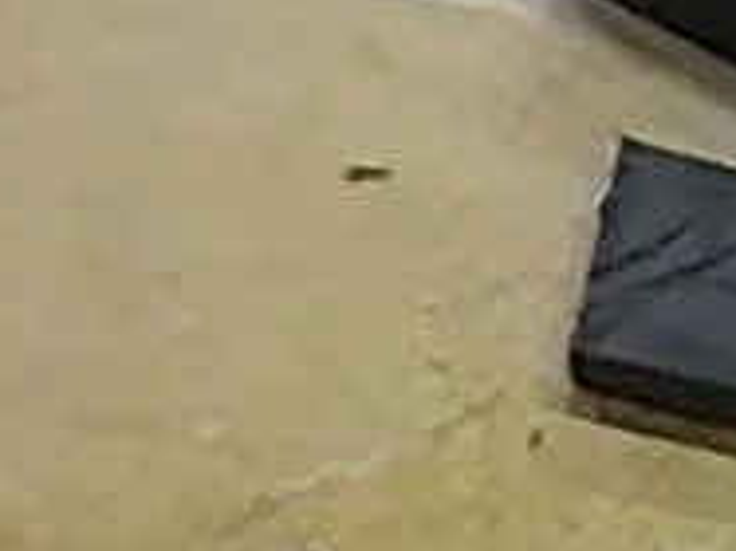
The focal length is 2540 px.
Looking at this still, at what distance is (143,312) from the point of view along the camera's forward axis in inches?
9.22

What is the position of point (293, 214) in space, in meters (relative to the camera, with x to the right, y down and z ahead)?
(-0.007, -0.006, 0.240)

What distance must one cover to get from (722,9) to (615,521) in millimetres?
52

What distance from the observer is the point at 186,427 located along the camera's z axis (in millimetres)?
228

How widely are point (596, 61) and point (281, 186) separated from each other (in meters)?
0.034

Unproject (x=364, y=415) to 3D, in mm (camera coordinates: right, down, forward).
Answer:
(0, 12, 228)

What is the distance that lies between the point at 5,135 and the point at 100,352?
26mm

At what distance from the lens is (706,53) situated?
24.7cm

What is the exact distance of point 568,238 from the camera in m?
0.237

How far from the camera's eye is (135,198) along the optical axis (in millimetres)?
241

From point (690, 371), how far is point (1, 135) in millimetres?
71

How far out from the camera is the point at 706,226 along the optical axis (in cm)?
22.4

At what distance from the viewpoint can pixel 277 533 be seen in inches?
8.73

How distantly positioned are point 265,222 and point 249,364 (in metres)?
0.015

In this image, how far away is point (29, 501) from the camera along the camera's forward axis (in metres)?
0.224

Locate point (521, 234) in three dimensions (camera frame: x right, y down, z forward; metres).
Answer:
(0.014, -0.004, 0.237)

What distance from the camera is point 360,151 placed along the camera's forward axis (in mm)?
243

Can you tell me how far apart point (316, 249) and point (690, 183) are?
3.6cm
